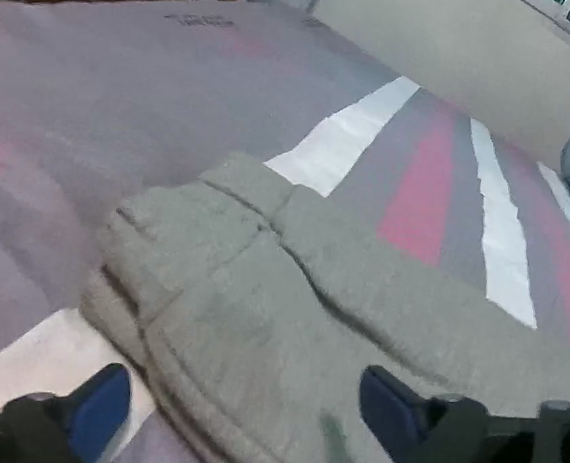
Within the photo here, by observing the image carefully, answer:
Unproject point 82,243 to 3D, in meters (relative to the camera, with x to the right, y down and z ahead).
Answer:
(-0.092, 0.005, 0.217)

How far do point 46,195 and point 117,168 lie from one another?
0.190 feet

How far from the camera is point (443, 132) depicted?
32.03 inches

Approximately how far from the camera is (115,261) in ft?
0.586

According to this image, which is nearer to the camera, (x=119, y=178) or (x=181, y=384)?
(x=181, y=384)

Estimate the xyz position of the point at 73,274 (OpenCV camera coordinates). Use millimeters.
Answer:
(-90, 18, 200)

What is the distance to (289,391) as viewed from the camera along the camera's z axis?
0.179 meters

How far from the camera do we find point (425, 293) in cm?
28.7

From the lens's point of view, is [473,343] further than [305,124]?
No

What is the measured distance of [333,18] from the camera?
5.369 feet

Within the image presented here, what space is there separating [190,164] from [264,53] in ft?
1.312

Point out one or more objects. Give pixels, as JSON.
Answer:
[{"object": "grey fleece pants", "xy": [262, 297]}]

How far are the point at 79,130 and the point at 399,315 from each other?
0.220 metres

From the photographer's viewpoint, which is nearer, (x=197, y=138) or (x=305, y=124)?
(x=197, y=138)

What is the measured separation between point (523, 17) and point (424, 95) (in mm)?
781

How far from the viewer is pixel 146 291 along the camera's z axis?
0.576 ft

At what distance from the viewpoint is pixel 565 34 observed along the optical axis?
4.789ft

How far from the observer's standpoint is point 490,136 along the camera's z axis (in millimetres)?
1080
